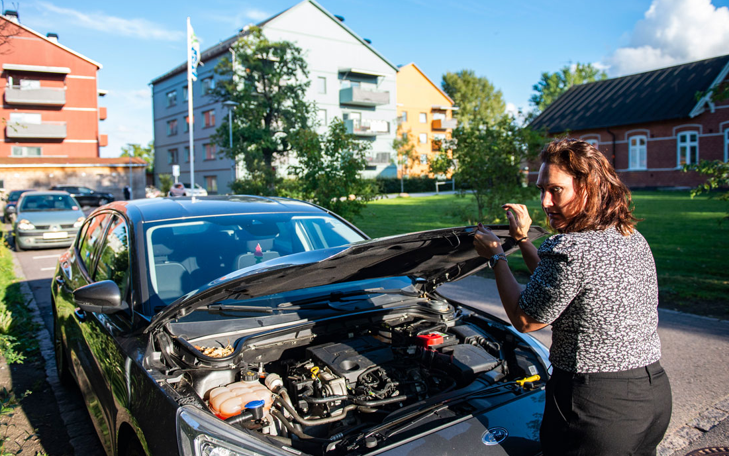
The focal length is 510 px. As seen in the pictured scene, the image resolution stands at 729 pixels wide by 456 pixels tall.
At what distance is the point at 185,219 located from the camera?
137 inches

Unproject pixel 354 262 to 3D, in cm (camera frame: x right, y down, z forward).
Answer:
(-5, 16, 247)

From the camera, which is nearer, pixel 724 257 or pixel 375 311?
pixel 375 311

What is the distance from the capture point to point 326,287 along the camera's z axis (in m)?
3.23

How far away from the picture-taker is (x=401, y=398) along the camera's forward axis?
2.43m

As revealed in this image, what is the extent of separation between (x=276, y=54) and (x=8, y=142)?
1000 inches

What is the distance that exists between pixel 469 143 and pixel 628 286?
892 centimetres

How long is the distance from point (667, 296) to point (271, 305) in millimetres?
6469

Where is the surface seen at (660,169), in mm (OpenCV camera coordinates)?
(18448, -3662, 32458)

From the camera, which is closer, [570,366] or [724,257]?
[570,366]

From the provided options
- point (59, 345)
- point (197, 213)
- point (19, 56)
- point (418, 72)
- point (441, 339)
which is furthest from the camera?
point (418, 72)

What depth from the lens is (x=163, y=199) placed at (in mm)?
4068

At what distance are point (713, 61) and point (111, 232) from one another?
38112mm

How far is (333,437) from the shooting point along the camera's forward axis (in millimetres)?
2060

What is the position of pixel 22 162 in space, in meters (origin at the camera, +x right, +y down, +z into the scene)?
(-24.01, -4.58, 35.34)

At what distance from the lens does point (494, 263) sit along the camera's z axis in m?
2.06

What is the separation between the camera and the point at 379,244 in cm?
228

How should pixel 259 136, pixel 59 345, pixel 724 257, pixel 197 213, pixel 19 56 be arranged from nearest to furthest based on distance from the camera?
pixel 197 213, pixel 59 345, pixel 724 257, pixel 259 136, pixel 19 56

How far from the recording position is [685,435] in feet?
11.7

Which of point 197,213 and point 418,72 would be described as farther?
point 418,72

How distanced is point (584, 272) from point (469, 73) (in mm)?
70886

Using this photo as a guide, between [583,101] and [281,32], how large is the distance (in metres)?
23.5

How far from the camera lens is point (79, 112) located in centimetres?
4360
